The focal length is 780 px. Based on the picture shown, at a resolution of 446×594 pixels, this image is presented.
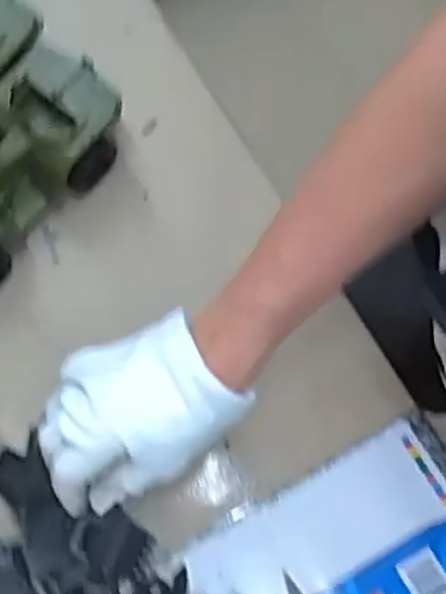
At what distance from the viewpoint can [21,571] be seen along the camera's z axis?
1.592ft

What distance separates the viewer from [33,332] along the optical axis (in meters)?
0.56

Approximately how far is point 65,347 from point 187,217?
137 mm

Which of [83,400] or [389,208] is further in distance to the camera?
[83,400]

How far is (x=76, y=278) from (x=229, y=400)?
0.620ft

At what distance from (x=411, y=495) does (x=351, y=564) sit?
0.06 m

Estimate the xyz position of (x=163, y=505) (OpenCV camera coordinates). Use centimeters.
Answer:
(-4.0, 14.1, 51.7)

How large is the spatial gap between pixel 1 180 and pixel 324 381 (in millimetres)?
263

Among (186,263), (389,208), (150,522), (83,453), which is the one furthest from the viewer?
(186,263)

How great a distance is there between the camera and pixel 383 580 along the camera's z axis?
1.681 ft

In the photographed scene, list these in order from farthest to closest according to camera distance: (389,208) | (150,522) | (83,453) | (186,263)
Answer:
(186,263) → (150,522) → (83,453) → (389,208)

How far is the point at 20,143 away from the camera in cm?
52.8

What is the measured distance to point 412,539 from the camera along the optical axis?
52.5 centimetres

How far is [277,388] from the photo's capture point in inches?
21.17

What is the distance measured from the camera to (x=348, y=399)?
21.47 inches

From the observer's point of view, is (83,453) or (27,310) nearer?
(83,453)

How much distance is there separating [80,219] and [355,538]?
0.30 metres

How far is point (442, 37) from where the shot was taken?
36.1 cm

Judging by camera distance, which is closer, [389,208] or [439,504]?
[389,208]

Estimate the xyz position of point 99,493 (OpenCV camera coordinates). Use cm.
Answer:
(-7.6, 12.1, 46.9)

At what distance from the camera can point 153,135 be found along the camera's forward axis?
0.61m

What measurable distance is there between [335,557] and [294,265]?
226 mm

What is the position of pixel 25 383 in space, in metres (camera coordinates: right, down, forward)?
(-0.143, 0.062, 0.555)
